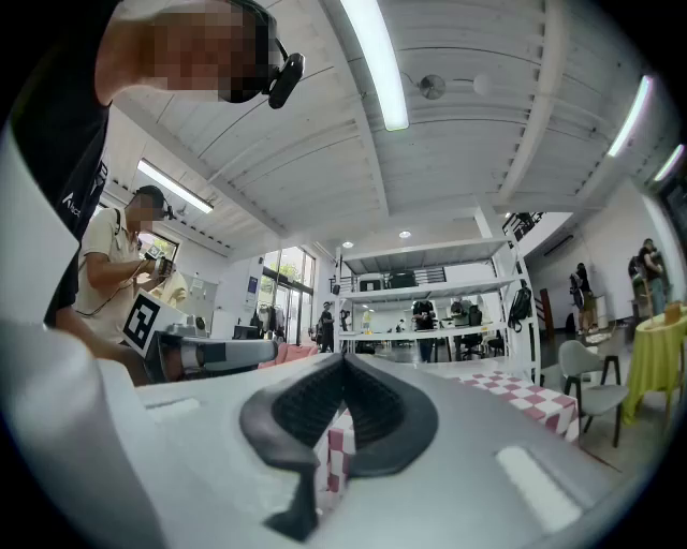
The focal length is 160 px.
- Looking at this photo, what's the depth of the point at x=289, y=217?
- I'd say 2.842 meters.
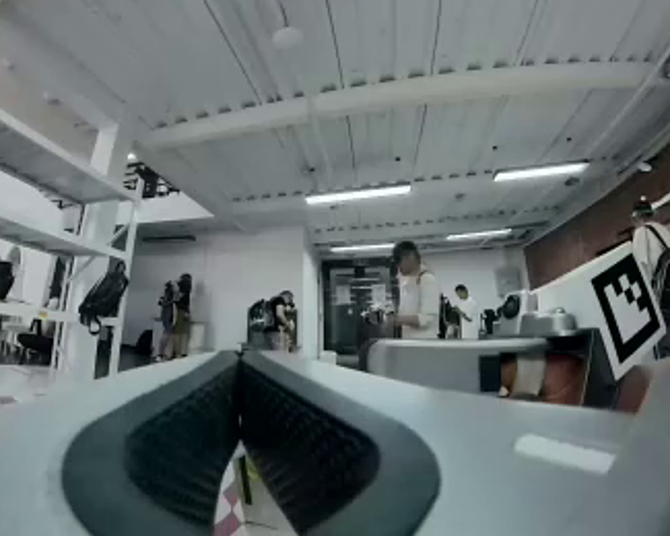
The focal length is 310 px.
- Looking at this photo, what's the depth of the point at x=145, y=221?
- I'd say 4.780 meters.
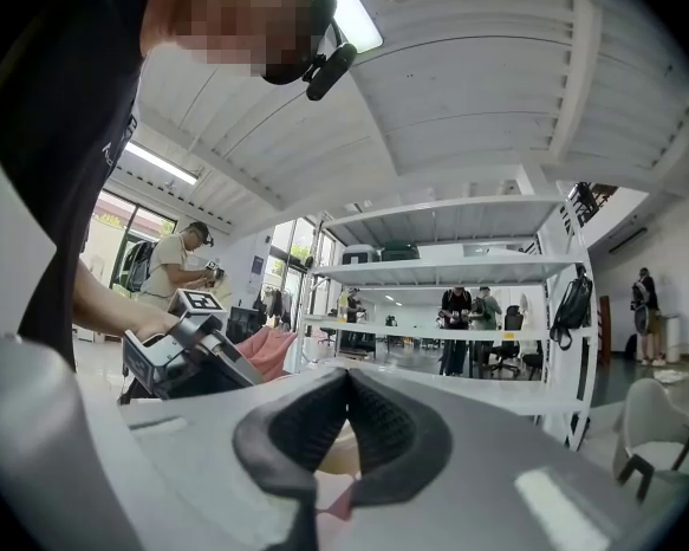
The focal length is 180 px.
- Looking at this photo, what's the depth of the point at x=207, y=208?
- I'd say 3.340 meters.
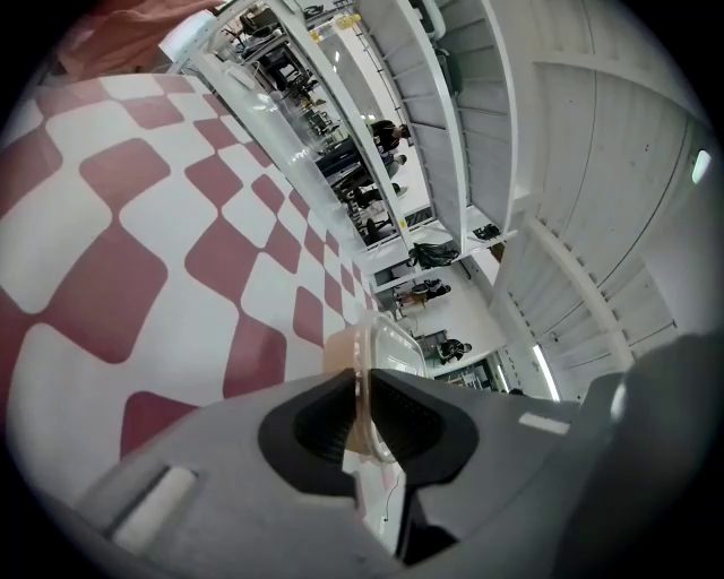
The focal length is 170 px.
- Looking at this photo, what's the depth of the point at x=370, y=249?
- I'd say 1.945 meters.
